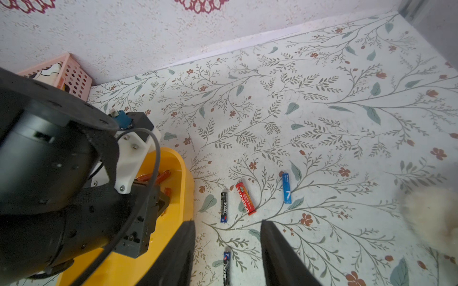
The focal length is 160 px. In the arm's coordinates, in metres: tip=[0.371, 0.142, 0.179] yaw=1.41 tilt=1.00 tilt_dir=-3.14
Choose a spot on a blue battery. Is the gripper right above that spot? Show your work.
Blue battery: pixel (287, 191)
Going straight down, the gripper lands at: (254, 235)
Offset right in the image ≈ 0.054 m
Offset up in the image ≈ 0.054 m
Image right, in the arm's axes = (cos(yaw), sin(yaw)) = (cos(1.41), sin(1.41)) = (0.160, 0.987)
Image up, in the arm's axes = (-sin(yaw), cos(yaw)) = (-0.987, 0.160)
Move = offset right * image right + offset up * image up = 0.054 * (0.160, 0.987) + 0.054 * (-0.987, 0.160) = (-0.045, 0.062) m
Goal = tip + move = (0.371, 0.142) + (-0.045, 0.062) = (0.326, 0.204) m
Distance to move = sqrt((-0.045)^2 + 0.062^2) = 0.077 m
Lined up (within 0.02 m)? 0.077 >= 0.02, so no
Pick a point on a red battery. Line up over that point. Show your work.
Red battery: pixel (242, 190)
Going straight down, the gripper lands at: (254, 235)
Offset right in the image ≈ -0.014 m
Offset up in the image ≈ 0.059 m
Image right, in the arm's axes = (cos(yaw), sin(yaw)) = (cos(1.41), sin(1.41)) = (0.160, 0.987)
Image up, in the arm's axes = (-sin(yaw), cos(yaw)) = (-0.987, 0.160)
Move = offset right * image right + offset up * image up = -0.014 * (0.160, 0.987) + 0.059 * (-0.987, 0.160) = (-0.060, -0.004) m
Goal = tip + move = (0.371, 0.142) + (-0.060, -0.004) = (0.311, 0.138) m
Distance to move = sqrt((-0.060)^2 + (-0.004)^2) = 0.060 m
Lined up before moving (within 0.02 m)? 0.060 >= 0.02, so no
